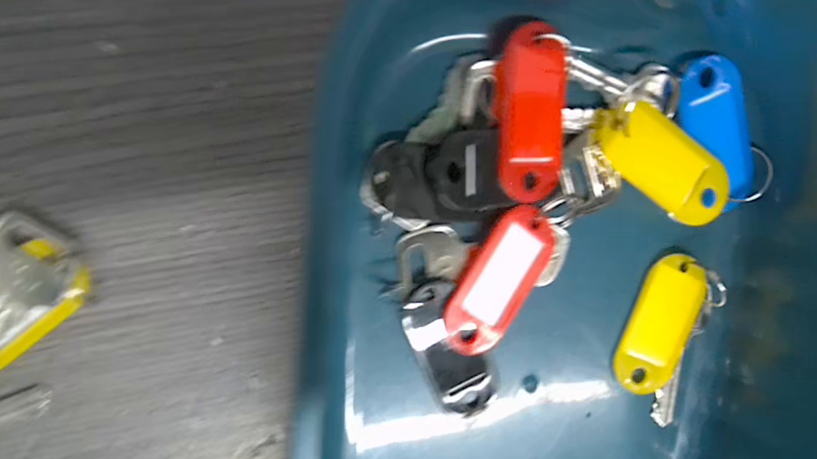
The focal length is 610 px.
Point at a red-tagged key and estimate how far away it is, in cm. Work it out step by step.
Location: (496, 284)
Edge pixels: (453, 349), (540, 213)
Apparent size = √((540 - 453)² + (349 - 213)²) = 161 px
Real size ≈ 4.9 cm
Depth = focal length × real size / apparent size = 610 × 4.9 / 161 = 18.6 cm
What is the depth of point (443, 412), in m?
0.206
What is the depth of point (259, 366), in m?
0.193
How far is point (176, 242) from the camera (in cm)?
18.0
